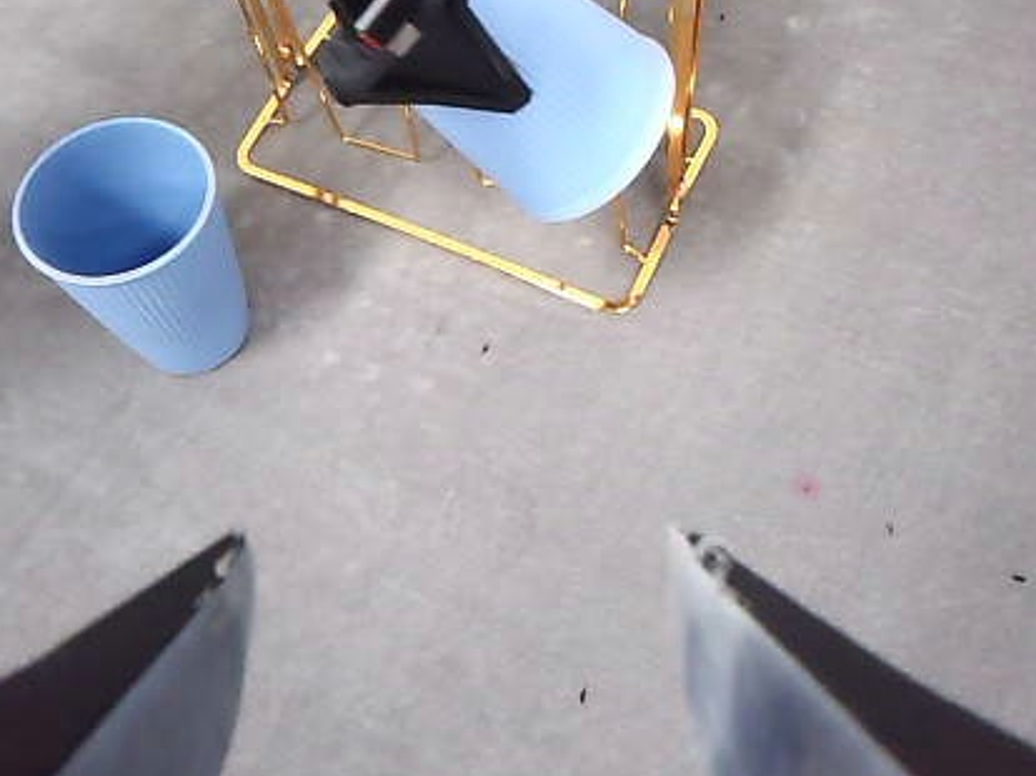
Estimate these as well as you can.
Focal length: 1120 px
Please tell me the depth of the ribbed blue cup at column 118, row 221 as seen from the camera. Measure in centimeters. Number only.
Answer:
51.8
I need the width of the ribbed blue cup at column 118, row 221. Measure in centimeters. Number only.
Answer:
11.0
